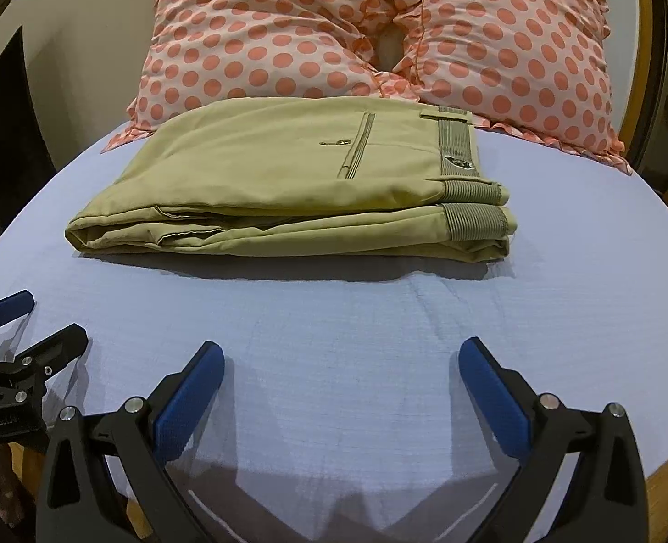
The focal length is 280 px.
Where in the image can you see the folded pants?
[292,180]

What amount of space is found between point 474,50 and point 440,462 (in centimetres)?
42.9

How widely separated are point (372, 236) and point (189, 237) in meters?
0.098

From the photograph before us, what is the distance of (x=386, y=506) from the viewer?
0.233ft

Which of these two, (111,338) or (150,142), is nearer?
(111,338)

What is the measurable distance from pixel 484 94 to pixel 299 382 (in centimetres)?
39.0

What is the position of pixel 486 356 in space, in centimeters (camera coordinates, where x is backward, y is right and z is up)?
(-8.6, 5.3, -3.0)

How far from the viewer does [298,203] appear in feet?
0.437

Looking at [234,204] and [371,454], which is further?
[234,204]

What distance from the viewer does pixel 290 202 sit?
0.438 ft

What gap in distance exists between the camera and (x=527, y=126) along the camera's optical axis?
0.958ft

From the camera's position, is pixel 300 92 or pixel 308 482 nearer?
pixel 308 482

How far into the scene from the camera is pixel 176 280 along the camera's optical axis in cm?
14.5

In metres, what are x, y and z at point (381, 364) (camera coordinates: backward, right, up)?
(-0.109, 0.019, -0.038)

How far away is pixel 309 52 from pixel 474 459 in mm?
460

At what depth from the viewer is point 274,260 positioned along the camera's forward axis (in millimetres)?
151

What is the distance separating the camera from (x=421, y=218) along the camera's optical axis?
0.403 feet

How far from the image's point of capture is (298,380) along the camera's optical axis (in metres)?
0.107
